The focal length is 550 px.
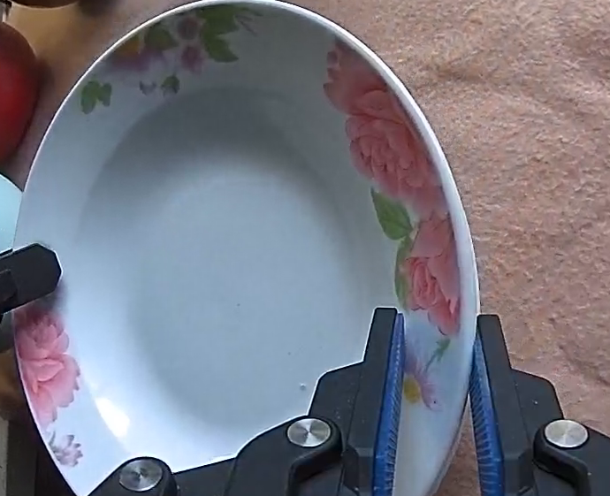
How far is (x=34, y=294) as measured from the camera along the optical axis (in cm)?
18.7

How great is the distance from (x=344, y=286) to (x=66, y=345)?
0.390ft

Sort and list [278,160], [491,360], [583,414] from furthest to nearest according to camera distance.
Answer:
[278,160]
[583,414]
[491,360]

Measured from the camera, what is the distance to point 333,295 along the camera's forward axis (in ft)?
0.513

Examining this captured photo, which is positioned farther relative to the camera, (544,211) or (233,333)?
(233,333)

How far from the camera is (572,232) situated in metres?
0.149

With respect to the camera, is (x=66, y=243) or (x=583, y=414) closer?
(x=583, y=414)

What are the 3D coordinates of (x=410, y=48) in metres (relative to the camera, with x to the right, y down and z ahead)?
(0.037, -0.072, 0.185)

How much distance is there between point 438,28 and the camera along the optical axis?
17.9 centimetres

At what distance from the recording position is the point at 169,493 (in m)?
0.075

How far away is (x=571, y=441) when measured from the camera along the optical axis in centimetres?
7.2

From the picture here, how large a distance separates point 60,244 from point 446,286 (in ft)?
0.511

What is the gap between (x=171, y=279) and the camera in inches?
7.62

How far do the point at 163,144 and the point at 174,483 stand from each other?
135 millimetres

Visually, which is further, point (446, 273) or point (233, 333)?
point (233, 333)

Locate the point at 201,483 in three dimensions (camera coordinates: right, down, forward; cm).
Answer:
(-1.8, 3.7, 8.1)

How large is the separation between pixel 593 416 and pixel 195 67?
6.45 inches

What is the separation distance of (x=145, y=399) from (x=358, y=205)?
0.111 meters

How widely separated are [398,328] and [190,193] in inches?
4.00

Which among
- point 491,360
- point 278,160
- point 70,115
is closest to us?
point 491,360

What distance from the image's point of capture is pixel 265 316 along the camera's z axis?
0.559 feet

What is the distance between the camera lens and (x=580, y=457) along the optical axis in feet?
0.225

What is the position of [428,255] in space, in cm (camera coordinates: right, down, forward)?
(2.8, 0.2, 12.2)
